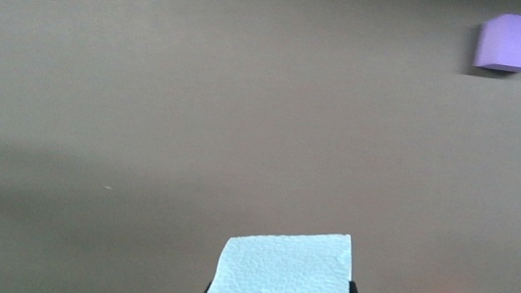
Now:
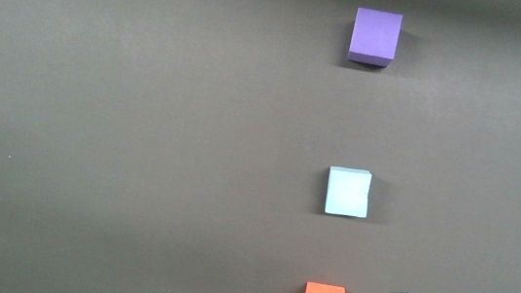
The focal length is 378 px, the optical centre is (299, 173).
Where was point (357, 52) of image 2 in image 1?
[502, 63]
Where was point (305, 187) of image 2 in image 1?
[429, 203]
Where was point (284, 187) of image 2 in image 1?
[406, 204]
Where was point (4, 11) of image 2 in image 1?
[87, 29]
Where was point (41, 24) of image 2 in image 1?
[129, 42]
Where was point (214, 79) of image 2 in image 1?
[328, 94]
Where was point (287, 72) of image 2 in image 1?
[409, 83]
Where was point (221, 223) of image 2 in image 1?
hidden
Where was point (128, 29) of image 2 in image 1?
[229, 43]
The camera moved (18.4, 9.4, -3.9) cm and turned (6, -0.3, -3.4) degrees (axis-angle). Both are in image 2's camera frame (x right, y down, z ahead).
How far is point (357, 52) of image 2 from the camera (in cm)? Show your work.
Match in image 1: (502, 63)
Lens distortion: small
With the camera's turn undone = (502, 63) rotated by (-6, 0.3, 3.4) degrees = (505, 116)
Disparity in x = 505 − 357 = 148 px
Pixels from centre = 505 − 299 = 206 px
Depth = (focal length × move right − pixels from centre × move ahead) ÷ disparity = (378 × 18.4 − 206 × (-3.9)) ÷ 148 = (6955.2 − (-803.4)) ÷ 148 = 7758.6 ÷ 148 = 52.4 cm
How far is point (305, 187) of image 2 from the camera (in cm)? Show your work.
Match in image 1: (429, 203)
Lens distortion: small
With the camera's turn undone = (429, 203) rotated by (-6, 0.3, 3.4) degrees = (430, 251)
Disparity in x = 430 − 305 = 125 px
Pixels from centre = 430 − 299 = 131 px
Depth = (focal length × move right − pixels from centre × move ahead) ÷ disparity = (378 × 18.4 − 131 × (-3.9)) ÷ 125 = (6955.2 − (-510.9)) ÷ 125 = 7466.1 ÷ 125 = 59.7 cm
